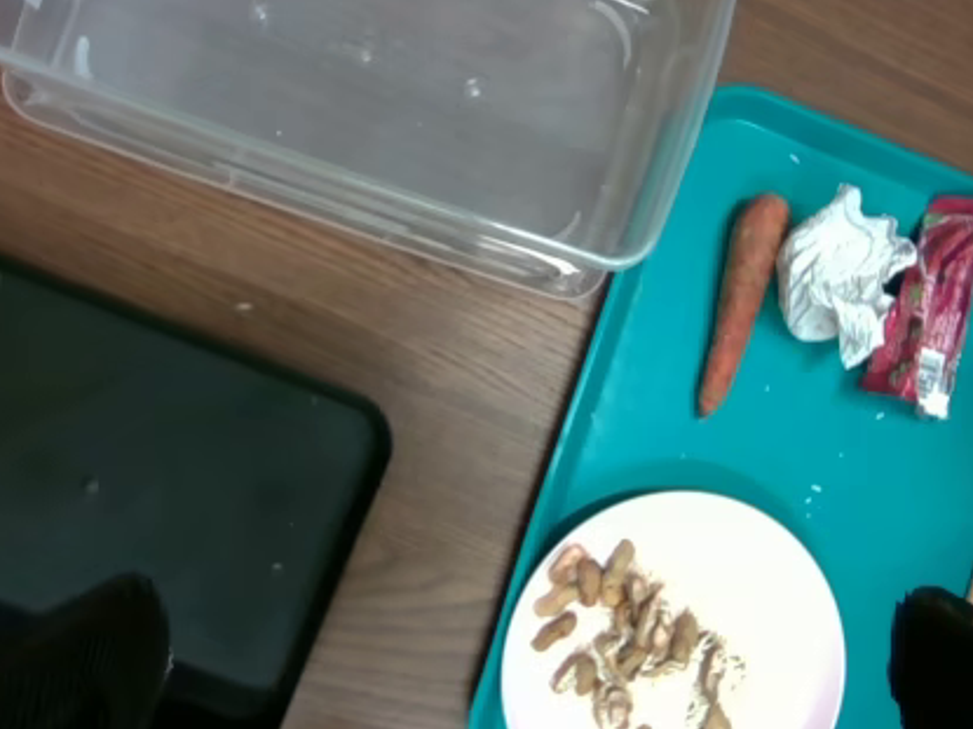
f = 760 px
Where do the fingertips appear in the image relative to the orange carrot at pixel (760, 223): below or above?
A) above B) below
B
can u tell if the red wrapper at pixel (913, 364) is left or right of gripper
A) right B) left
A
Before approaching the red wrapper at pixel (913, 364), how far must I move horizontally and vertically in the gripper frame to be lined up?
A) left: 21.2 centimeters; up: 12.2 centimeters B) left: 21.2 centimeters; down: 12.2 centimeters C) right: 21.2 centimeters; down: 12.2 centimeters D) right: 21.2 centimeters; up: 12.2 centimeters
C
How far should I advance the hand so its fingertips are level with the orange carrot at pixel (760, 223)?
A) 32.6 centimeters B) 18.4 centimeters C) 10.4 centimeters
A
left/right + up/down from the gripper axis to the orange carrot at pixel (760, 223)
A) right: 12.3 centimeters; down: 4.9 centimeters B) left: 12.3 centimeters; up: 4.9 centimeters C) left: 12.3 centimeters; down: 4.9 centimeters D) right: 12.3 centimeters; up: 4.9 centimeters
A
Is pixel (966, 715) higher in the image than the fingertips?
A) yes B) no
B
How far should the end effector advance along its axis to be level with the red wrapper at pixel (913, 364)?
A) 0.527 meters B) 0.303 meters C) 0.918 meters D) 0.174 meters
B
